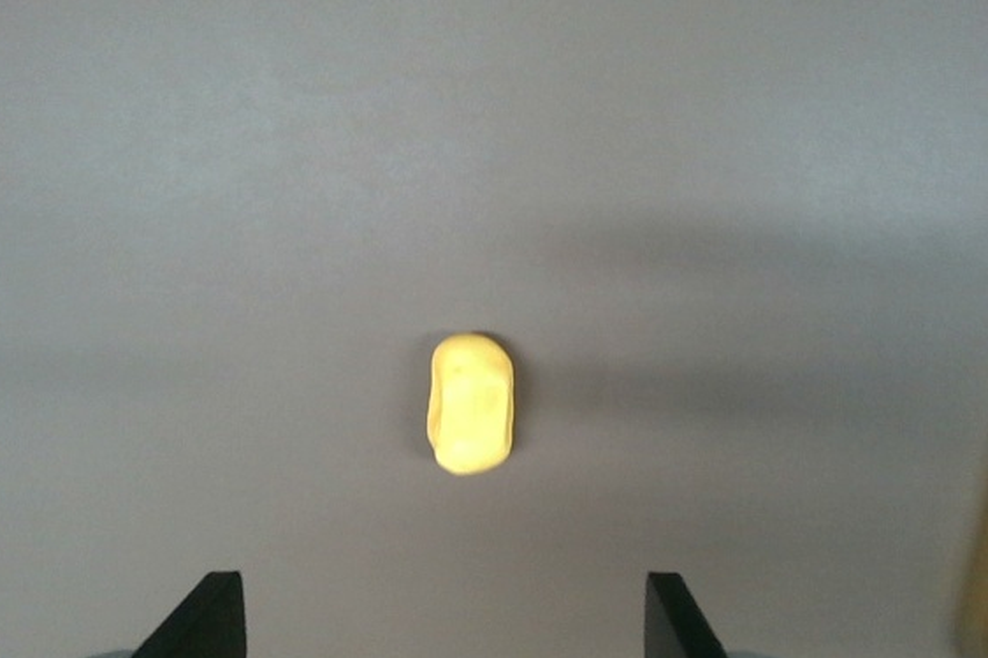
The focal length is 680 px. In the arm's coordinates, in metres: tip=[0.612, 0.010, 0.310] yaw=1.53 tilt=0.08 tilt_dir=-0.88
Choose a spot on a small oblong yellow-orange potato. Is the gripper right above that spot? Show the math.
Small oblong yellow-orange potato: at (473, 370)
Spot straight below the gripper: (497, 400)
Offset right in the image ≈ -0.014 m
Offset up in the image ≈ 0.019 m
Image right, in the arm's axes = (cos(yaw), sin(yaw)) = (cos(1.53), sin(1.53)) = (0.041, 0.999)
Image up, in the arm's axes = (-sin(yaw), cos(yaw)) = (-0.999, 0.041)
Move = offset right · image right + offset up · image up = -0.014 · (0.041, 0.999) + 0.019 · (-0.999, 0.041) = (-0.020, -0.013) m
Goal = tip + move = (0.612, 0.010) + (-0.020, -0.013) = (0.592, -0.003) m
Length of the move = √((-0.020)² + (-0.013)²) = 0.024 m
Lined up (within 0.02 m)? 0.024 ≥ 0.02, so no
